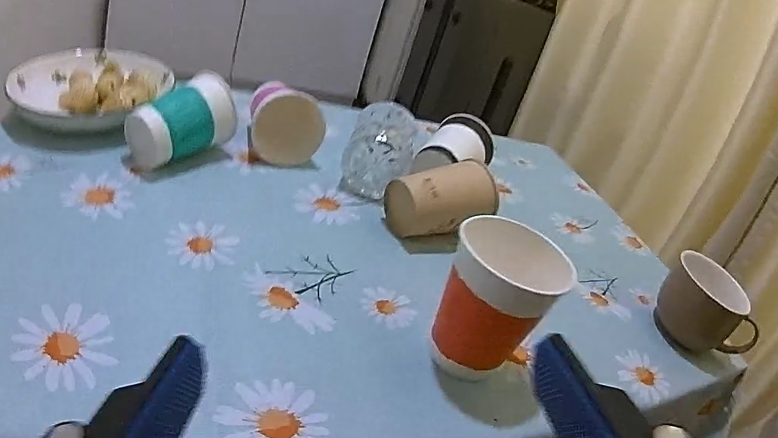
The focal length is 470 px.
**The direction from the orange-banded paper cup at (502,298) to the teal-banded cup at (181,128) in the image: down or up?
1) down
2) up**
2)

**Which way across the photo must the black lid be dragged so that it reaches the beige mug? Select right or left.
1) right
2) left**
1)

**The brown paper cup at (441,200) stays put; to reach it, must the orange-banded paper cup at (502,298) move farther from the camera or closer to it?
1) closer
2) farther**
2)

